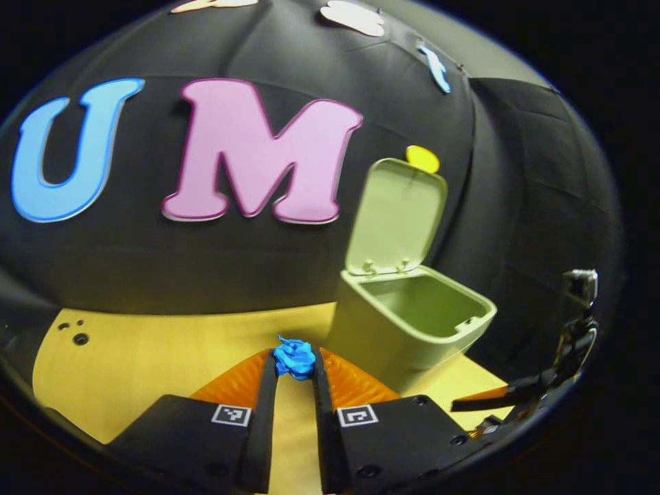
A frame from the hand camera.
- farther one between the surface at (189,353) and the surface at (473,298): the surface at (189,353)
- farther one between the surface at (337,170) and the surface at (191,201): the surface at (337,170)
- farther one between the surface at (185,269) and the surface at (134,185): the surface at (185,269)
- camera range to the surface at (293,304): 60.4 centimeters
